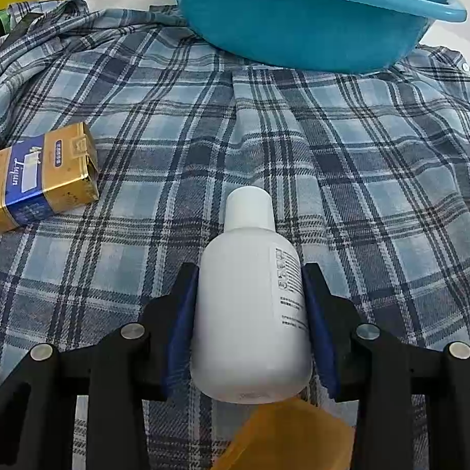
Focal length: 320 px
Which half of the frame is the better place to drop a tool that must not touch the part of the plaid cloth at (x=411, y=180), right or left? left
Relative to the gold-and-blue box at (x=40, y=177), is steering to the left a move away from or toward it? toward
